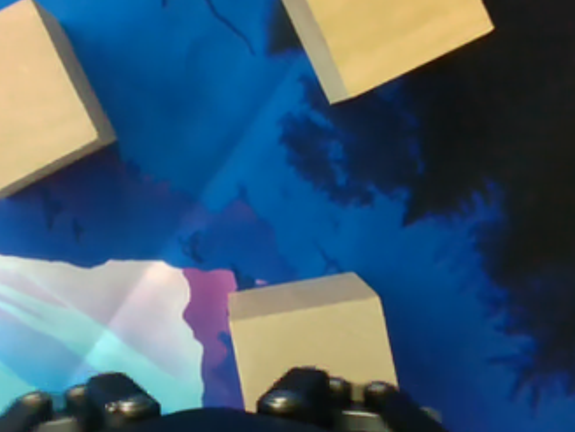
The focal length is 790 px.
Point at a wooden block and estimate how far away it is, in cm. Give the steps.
Pixel: (309, 324)
Edge pixels: (236, 353), (384, 323)
Span in the image = √((384 - 236)² + (353 - 323)²) = 151 px
Physical span ≈ 5.6 cm
Distance from the camera = focal length × physical span / span in the image = 790 × 5.6 / 151 = 29.3 cm
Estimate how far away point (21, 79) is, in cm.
29.5
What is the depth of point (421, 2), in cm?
29.6
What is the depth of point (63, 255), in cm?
35.7
